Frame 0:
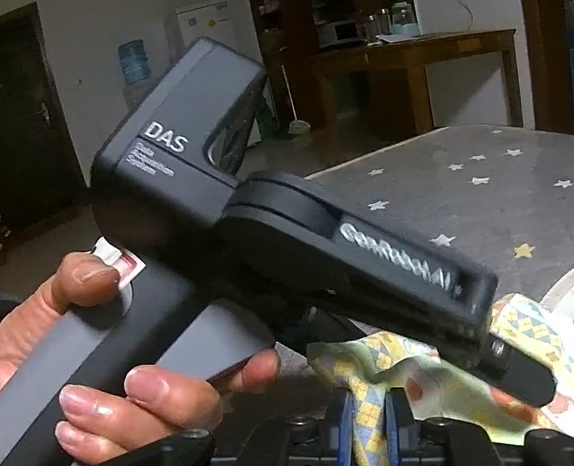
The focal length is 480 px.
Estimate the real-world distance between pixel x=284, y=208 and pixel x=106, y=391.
around 8.3 cm
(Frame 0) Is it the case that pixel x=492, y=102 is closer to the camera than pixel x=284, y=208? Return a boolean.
false
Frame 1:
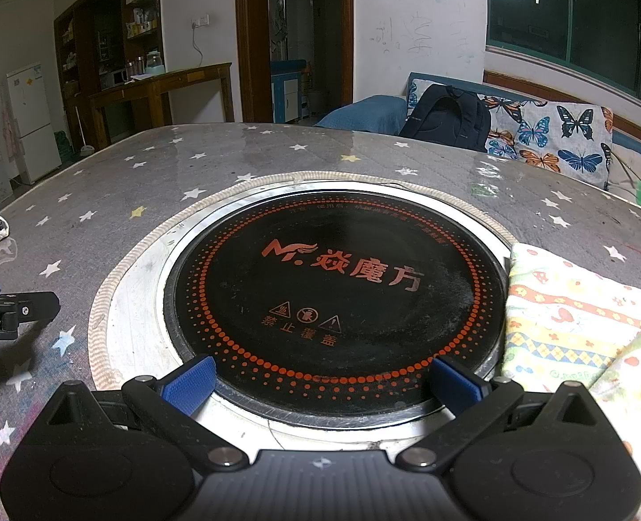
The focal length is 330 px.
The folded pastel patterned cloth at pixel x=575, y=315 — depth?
around 14.4 cm
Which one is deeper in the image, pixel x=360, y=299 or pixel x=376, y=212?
pixel x=376, y=212
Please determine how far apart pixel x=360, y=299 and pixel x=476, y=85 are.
around 176.5 cm
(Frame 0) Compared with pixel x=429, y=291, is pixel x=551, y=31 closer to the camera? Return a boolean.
false
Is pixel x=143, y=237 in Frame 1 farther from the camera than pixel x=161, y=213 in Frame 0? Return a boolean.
true
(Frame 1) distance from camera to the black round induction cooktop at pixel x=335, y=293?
around 18.8 cm
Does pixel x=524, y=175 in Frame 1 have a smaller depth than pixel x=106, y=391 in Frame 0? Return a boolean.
false
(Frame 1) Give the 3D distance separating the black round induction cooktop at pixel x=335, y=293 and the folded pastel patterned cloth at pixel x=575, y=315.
around 14.5 cm
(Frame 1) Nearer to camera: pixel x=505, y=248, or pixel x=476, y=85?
pixel x=505, y=248
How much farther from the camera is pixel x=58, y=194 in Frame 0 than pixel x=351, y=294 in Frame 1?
388.1 cm
